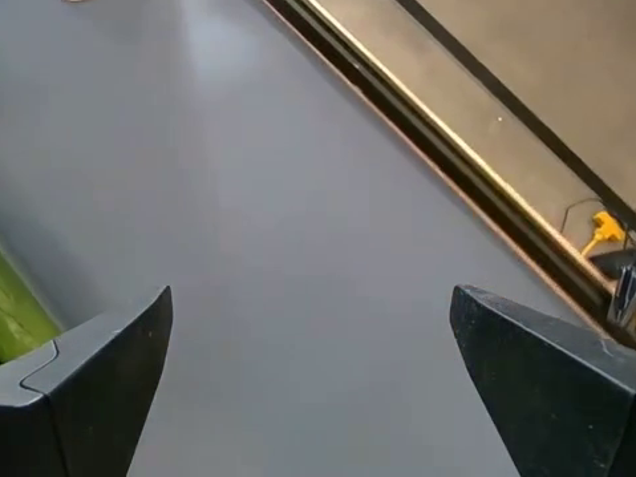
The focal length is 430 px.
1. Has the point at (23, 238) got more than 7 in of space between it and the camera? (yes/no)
yes
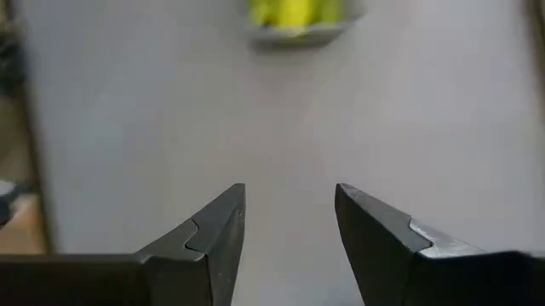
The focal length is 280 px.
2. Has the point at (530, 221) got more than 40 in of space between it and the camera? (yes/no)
no
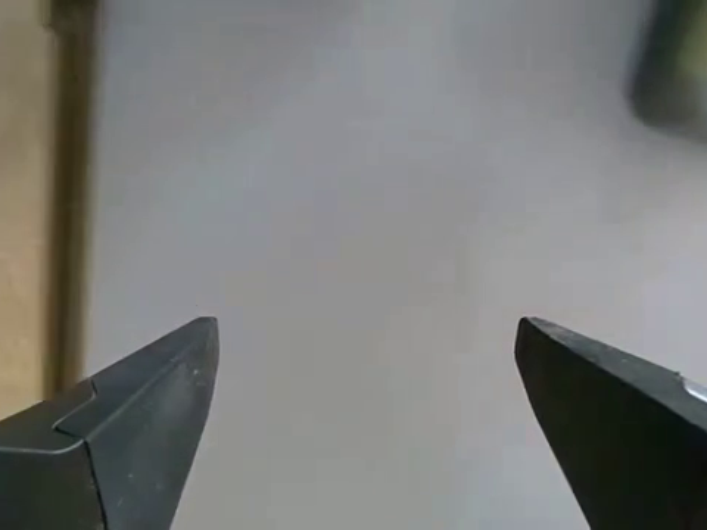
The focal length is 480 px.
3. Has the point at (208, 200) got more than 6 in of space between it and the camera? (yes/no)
yes
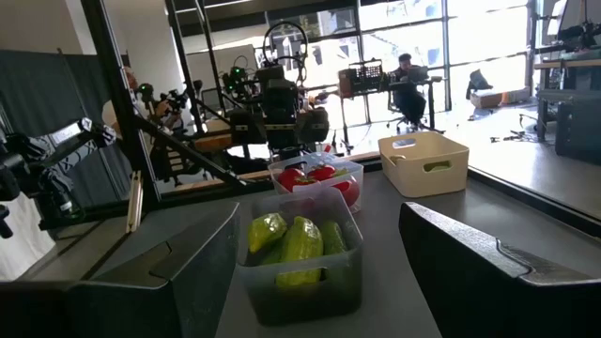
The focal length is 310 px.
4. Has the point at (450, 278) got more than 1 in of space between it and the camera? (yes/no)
yes
